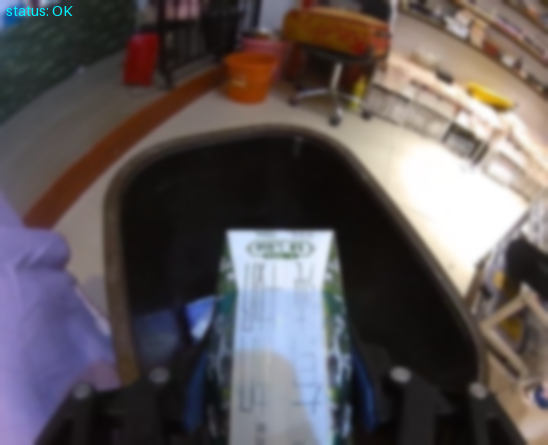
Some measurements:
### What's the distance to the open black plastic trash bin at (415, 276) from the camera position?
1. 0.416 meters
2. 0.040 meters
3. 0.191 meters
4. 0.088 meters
3

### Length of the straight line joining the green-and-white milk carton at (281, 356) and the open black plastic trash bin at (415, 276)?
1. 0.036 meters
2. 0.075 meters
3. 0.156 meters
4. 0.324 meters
3

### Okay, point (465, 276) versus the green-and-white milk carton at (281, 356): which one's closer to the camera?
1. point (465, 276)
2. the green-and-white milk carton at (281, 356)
2

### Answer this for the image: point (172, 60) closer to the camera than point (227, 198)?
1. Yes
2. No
2

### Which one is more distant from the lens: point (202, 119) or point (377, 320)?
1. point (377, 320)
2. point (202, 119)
2

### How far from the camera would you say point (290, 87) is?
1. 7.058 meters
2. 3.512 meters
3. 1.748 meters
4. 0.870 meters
3

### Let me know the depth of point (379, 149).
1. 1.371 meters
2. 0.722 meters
1

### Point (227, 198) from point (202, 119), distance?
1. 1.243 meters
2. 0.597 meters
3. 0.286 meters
1

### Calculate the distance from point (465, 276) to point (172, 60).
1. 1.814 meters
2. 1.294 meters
1

